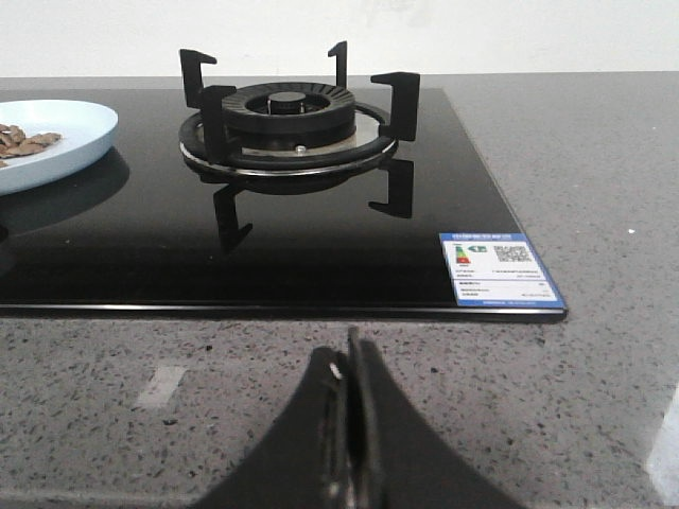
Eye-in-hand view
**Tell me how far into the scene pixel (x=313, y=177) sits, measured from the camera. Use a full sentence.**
From the viewpoint of this photo, pixel (x=313, y=177) is 36.1 cm away.

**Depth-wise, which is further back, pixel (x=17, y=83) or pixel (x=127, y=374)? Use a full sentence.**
Between pixel (x=127, y=374) and pixel (x=17, y=83), the one that lies farther from the camera is pixel (x=17, y=83).

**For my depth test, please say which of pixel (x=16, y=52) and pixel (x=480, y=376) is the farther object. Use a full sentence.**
Comparing pixel (x=16, y=52) with pixel (x=480, y=376), the object at greater depth is pixel (x=16, y=52).

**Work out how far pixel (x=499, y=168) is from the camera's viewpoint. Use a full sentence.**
The camera is separated from pixel (x=499, y=168) by 38.9 cm.

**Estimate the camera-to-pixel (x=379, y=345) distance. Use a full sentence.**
In camera coordinates, pixel (x=379, y=345) has a depth of 21.9 cm.

